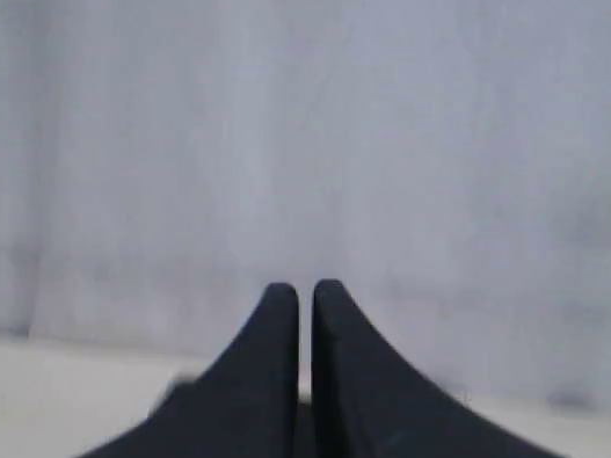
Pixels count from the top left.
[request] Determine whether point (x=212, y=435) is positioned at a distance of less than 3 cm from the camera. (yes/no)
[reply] No
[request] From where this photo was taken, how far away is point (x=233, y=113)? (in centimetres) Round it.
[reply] 64 cm.
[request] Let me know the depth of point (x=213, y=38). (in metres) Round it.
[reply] Depth: 0.61 m.
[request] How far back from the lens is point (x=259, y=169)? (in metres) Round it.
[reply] Point (x=259, y=169) sits about 0.66 m away.
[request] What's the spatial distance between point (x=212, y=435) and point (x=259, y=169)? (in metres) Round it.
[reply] About 0.60 m.
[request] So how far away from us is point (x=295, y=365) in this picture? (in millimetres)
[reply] About 97 mm.
